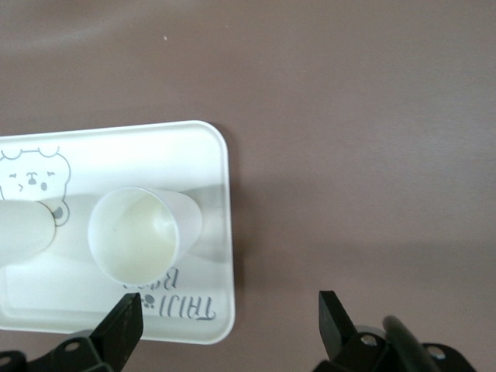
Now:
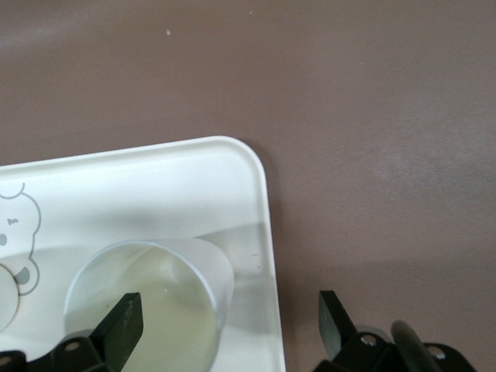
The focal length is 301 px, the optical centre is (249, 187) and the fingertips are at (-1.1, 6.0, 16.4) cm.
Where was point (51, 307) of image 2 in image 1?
[78, 235]
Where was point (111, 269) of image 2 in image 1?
[117, 207]
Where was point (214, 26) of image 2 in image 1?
[199, 35]
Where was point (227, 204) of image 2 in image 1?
[201, 169]
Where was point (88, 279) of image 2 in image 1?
[102, 213]
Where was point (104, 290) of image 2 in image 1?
[113, 219]
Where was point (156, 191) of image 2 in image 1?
[152, 157]
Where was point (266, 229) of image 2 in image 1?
[226, 188]
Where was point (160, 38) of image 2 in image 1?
[159, 42]
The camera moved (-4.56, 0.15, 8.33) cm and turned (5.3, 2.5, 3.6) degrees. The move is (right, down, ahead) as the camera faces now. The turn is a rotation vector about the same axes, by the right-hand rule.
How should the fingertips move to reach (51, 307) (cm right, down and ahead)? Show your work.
Same point in image 1: (78, 235)
Lens distortion: small
Without the rotation = (78, 235) rotated by (-5.3, -2.5, -3.6) degrees = (61, 277)
Shift in y = 277 - 307 = -30 px
Pixels from centre = 277 - 187 = 90 px
Depth = (focal length * move down - pixels from centre * move ahead) / shift = (301 * 0.15 - 90 * 8.33) / (-30) = (45.15 - 749.7) / (-30) = -704.55 / (-30) = 23.5 cm
Right of the camera ≈ -15.7 cm
Down from the camera ≈ 9.5 cm
Offset = (right, down, depth) - fingertips = (-15.7, 9.5, 23.5) - (-1.1, 6.0, 16.4) = (-14.6, 3.5, 7.1) cm
Between the fingers? no
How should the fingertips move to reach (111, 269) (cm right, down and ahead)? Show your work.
Same point in image 1: (117, 207)
Lens distortion: small
Without the rotation = (117, 207) rotated by (-5.3, -2.5, -3.6) degrees = (102, 245)
Shift in y = 245 - 269 = -24 px
Pixels from centre = 245 - 187 = 58 px
Depth = (focal length * move down - pixels from centre * move ahead) / shift = (301 * 0.15 - 58 * 8.33) / (-24) = (45.15 - 483.14) / (-24) = -437.99 / (-24) = 18.2 cm
Right of the camera ≈ -8.5 cm
Down from the camera ≈ 5.0 cm
Offset = (right, down, depth) - fingertips = (-8.5, 5.0, 18.2) - (-1.1, 6.0, 16.4) = (-7.4, -1.0, 1.8) cm
Between the fingers? no
